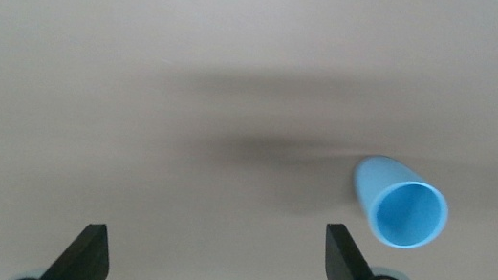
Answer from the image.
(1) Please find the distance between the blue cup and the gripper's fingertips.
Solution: About 14.0 inches.
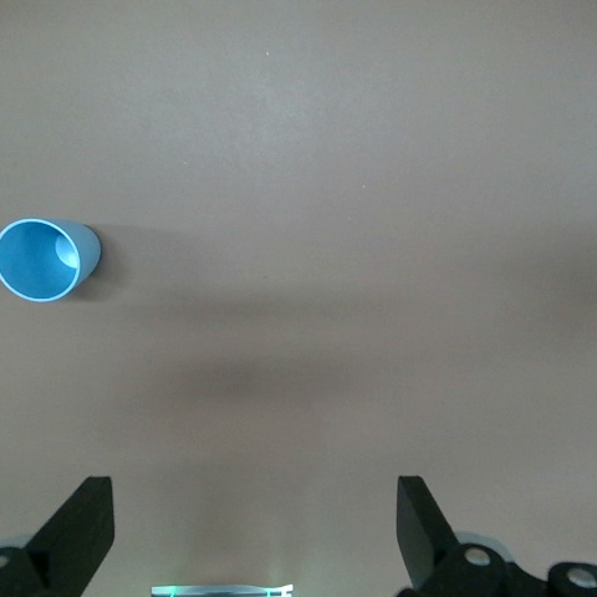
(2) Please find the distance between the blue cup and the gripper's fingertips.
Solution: About 17.6 inches.
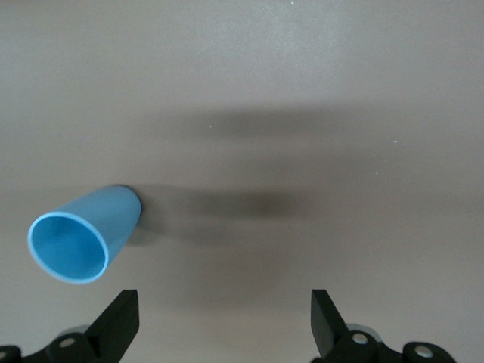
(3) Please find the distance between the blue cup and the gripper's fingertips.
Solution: About 9.8 inches.
